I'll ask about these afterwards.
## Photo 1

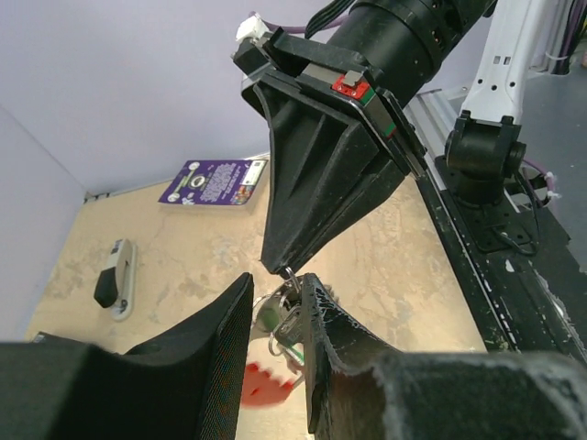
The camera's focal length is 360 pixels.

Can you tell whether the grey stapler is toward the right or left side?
left
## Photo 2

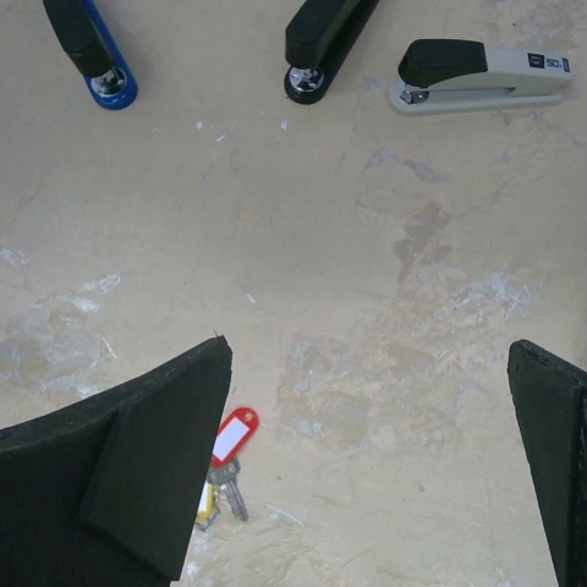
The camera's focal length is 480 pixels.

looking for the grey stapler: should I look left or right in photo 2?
right
